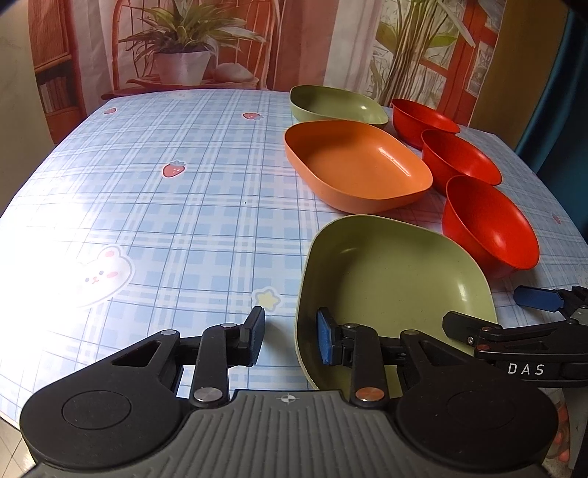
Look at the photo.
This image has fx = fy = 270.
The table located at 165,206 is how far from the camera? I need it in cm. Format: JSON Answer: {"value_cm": 22.4}
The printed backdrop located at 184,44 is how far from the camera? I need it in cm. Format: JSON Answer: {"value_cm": 43.8}
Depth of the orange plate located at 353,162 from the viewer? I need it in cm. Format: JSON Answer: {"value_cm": 29.0}
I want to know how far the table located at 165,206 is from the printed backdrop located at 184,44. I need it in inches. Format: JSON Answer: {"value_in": 18.1}
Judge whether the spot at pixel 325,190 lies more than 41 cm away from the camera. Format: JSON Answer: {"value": false}
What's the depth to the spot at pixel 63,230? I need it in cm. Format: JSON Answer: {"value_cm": 19.5}
